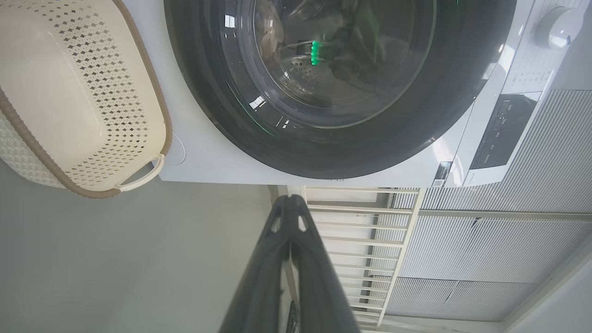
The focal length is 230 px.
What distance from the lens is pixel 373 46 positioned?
34.5 centimetres

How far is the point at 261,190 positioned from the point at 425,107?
1.18 meters

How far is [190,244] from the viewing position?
70.3 cm

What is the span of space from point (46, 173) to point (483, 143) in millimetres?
651

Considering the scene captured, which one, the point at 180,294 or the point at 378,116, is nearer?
the point at 378,116

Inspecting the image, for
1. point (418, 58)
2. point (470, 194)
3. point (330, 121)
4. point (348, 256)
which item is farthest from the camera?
point (348, 256)

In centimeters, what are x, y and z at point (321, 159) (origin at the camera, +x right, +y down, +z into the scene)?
(4.6, -0.4, 40.6)

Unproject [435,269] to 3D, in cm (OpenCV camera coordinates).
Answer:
(124.4, 95.4, 196.3)

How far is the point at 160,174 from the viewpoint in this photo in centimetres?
54.6

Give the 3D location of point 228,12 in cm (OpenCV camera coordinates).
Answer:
(-10.3, -22.6, 33.1)

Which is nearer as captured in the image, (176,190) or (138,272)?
(138,272)

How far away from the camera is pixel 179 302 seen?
2.113 ft

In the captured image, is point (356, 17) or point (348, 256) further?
point (348, 256)

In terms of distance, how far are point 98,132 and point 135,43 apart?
19.9 cm

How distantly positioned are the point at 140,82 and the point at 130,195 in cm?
25.6

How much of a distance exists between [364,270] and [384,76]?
2080 millimetres

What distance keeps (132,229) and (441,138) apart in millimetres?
665

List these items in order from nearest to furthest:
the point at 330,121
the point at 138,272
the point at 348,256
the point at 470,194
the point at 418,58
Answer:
the point at 418,58
the point at 330,121
the point at 138,272
the point at 470,194
the point at 348,256

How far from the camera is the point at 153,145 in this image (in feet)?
1.43

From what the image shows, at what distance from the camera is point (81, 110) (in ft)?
1.29

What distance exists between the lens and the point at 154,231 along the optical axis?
0.56 metres

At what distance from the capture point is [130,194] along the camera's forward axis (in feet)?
1.61

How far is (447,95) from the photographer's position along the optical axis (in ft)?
1.05
